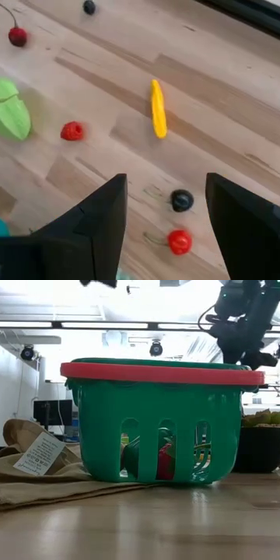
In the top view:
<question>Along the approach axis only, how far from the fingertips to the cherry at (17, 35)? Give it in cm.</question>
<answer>Roughly 24.5 centimeters.</answer>
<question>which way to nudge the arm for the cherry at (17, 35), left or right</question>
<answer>Going by the photo, left.</answer>
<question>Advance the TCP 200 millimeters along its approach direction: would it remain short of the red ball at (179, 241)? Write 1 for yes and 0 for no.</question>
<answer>0</answer>
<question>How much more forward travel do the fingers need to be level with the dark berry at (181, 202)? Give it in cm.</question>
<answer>The dark berry at (181, 202): 12.6 centimeters.</answer>
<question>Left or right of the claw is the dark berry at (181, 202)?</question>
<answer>Going by the photo, right.</answer>
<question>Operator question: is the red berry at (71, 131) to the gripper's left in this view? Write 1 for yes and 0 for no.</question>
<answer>1</answer>
